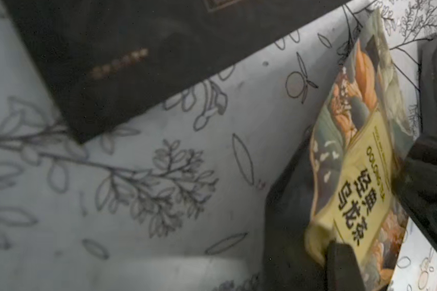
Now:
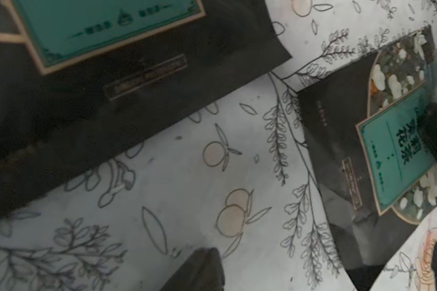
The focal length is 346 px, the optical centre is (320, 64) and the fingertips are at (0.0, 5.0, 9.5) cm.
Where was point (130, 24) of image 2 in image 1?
out of view
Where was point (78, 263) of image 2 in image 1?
[175, 188]
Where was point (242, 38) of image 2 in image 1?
out of view
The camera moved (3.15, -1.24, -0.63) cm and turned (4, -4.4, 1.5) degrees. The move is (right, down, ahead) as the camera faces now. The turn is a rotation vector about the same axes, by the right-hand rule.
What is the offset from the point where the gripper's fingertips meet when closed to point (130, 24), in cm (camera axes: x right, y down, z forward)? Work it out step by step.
Match in image 1: out of view, so can't triangulate
Depth by eye ≈ 8.2 cm
Right of the camera = (x - centre x) × depth / focal length = (130 - 320) × 8.2 / 346 = -4.5 cm
Down from the camera = (y - centre y) × depth / focal length = (24 - 64) × 8.2 / 346 = -0.9 cm
Offset = (right, down, depth) - fingertips = (-4.5, -0.9, 8.2) - (0.0, 5.0, 9.5) = (-4.5, -5.9, -1.3) cm
Would the fingertips close on that exact spot? no
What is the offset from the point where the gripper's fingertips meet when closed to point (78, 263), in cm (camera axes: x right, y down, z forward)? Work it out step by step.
Match in image 1: (175, 188)
Lens distortion: small
Corrected for the turn = (175, 188) rotated by (-4, 4.4, -1.5) degrees = (205, 215)
Disparity in x = 205 - 78 = 127 px
Pixels from centre = 205 - 320 = -115 px
Depth = (focal length × move right - pixels from centre × move ahead) / disparity = (346 × 3.15 - (-115) × (-0.63)) / 127 = (1089.9 - 72.45) / 127 = 1017.45 / 127 = 8.0 cm
Right of the camera ≈ -5.6 cm
Down from the camera ≈ 4.3 cm
Offset = (right, down, depth) - fingertips = (-5.6, 4.3, 8.0) - (0.0, 5.0, 9.5) = (-5.6, -0.7, -1.5) cm
Would the fingertips close on that exact spot? no
